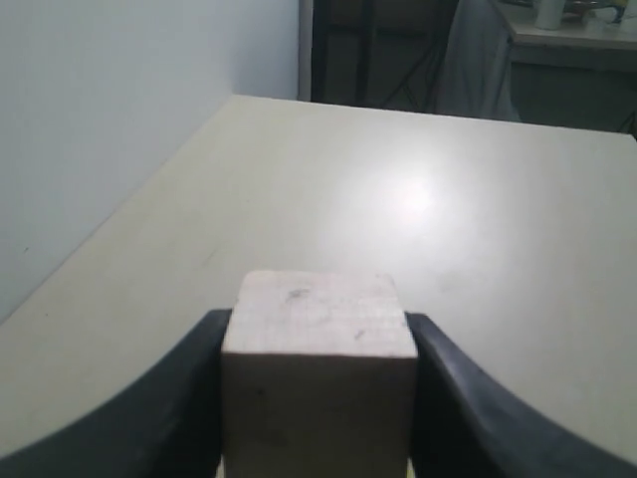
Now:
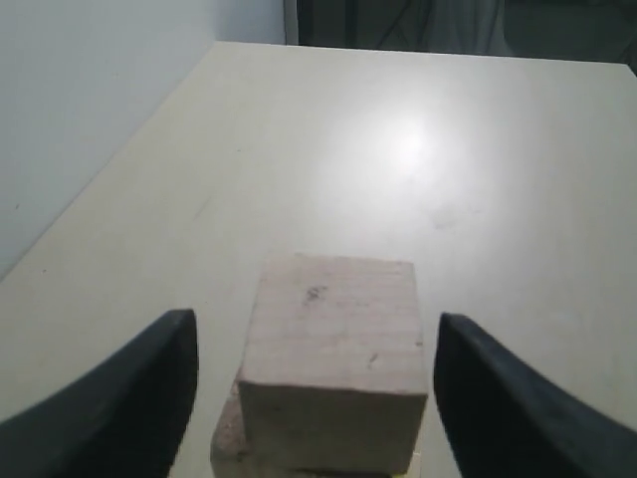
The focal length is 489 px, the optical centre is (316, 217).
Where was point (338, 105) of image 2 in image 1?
[348, 162]
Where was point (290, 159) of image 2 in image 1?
[298, 214]
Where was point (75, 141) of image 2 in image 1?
[89, 189]
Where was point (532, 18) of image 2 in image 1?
[539, 83]
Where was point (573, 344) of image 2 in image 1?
[581, 423]
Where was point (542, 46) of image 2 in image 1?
[548, 110]
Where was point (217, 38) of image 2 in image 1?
[233, 91]
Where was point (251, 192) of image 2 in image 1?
[258, 246]
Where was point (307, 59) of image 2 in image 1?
[319, 115]
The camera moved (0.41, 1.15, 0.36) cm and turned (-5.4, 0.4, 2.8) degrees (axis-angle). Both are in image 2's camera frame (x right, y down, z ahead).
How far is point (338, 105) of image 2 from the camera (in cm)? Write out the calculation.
Match in image 1: (348, 162)
Lens distortion: small
Without the rotation = (348, 162) rotated by (5.4, -0.4, -2.8) degrees = (341, 113)
Parallax in y = 113 - 105 = 8 px, too small to triangulate
Estimated depth ≈ 70.5 cm
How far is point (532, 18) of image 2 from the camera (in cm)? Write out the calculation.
Match in image 1: (539, 83)
Lens distortion: small
Without the rotation = (539, 83) rotated by (5.4, -0.4, -2.8) degrees = (534, 21)
Parallax in y = 21 - 18 = 3 px, too small to triangulate
Estimated depth ≈ 182.4 cm
